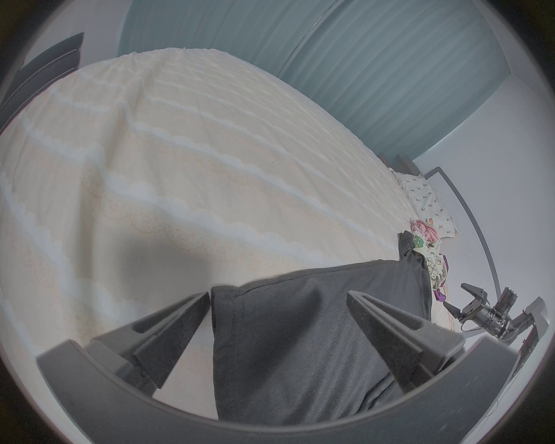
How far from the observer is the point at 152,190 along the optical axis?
0.309ft

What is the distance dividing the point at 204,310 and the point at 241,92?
0.40 metres

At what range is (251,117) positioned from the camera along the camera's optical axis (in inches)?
8.97

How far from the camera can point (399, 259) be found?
28.9 centimetres

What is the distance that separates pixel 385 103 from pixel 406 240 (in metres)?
1.39

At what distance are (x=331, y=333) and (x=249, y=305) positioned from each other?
0.08 meters

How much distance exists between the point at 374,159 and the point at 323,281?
39.82 inches

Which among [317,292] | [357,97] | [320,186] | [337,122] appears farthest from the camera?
[357,97]

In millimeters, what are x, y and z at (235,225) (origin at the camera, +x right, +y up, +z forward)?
(-34, -3, 121)

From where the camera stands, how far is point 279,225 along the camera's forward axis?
0.15 meters

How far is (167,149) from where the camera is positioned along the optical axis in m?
0.12

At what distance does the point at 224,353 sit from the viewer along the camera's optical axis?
68 mm

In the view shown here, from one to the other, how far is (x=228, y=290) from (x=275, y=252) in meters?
0.05

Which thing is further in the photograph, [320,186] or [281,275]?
[320,186]

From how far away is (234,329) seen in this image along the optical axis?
77 mm

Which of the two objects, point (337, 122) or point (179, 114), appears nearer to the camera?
point (179, 114)

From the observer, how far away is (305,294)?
0.368 ft

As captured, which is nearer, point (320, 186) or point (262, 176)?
point (262, 176)

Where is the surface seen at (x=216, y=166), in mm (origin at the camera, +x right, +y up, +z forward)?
(-60, 55, 138)

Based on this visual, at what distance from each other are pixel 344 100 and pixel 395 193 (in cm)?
91.8

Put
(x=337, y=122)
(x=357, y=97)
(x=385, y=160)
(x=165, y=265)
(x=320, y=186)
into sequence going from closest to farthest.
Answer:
(x=165, y=265) → (x=320, y=186) → (x=337, y=122) → (x=357, y=97) → (x=385, y=160)

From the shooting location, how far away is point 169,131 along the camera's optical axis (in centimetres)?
12.7

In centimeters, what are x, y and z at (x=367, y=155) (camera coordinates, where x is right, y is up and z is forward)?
(51.4, 38.1, 73.6)
